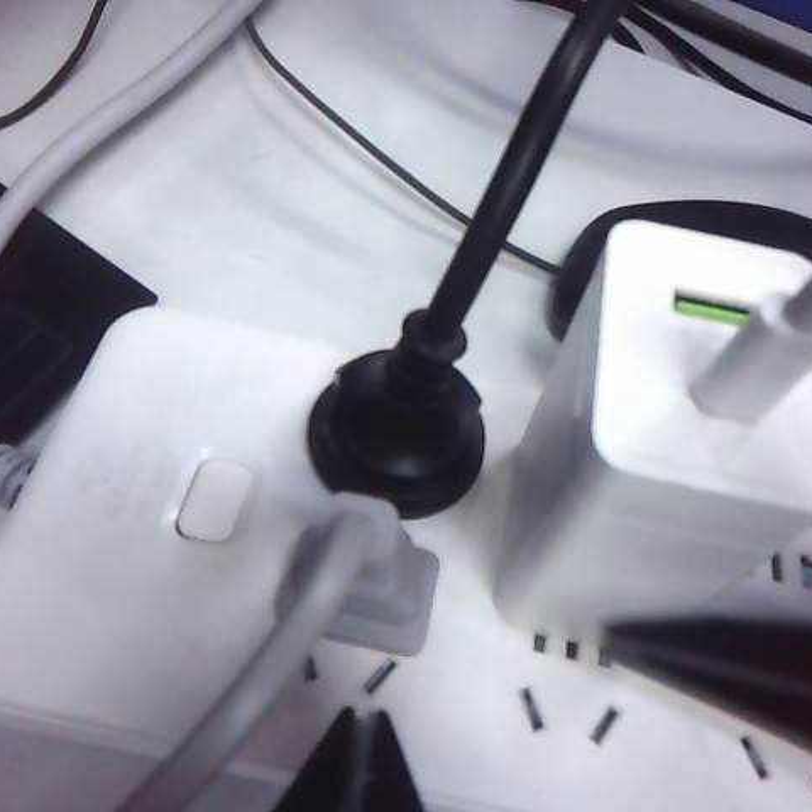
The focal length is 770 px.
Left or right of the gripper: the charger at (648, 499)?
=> right
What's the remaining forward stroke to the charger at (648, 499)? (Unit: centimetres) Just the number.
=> 1.4
